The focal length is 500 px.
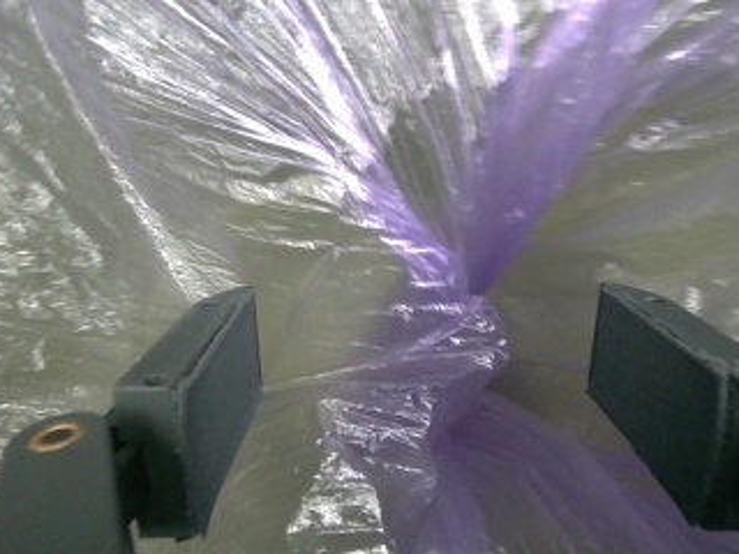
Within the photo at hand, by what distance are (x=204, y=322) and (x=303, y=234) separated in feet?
0.265

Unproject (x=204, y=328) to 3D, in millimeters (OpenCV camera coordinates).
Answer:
(-27, 9, 83)

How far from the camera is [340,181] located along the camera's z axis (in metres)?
0.162

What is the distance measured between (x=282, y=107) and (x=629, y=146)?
105mm

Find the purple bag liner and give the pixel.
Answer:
(437,347)

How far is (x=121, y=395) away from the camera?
0.065m

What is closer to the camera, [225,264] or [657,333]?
[657,333]

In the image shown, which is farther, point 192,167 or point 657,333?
point 192,167

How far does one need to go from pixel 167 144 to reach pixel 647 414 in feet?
0.521

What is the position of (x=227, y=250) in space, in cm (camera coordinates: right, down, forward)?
(-4.7, -0.9, 16.7)

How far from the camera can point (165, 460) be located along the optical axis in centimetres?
6.7

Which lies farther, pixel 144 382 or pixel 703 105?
pixel 703 105

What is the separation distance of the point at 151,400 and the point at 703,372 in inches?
2.96

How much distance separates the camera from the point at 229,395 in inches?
3.35

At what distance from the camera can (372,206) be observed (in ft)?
0.527

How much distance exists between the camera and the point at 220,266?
166 mm

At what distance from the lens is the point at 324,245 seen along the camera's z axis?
0.535 feet

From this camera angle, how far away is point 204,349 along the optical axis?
0.077 metres
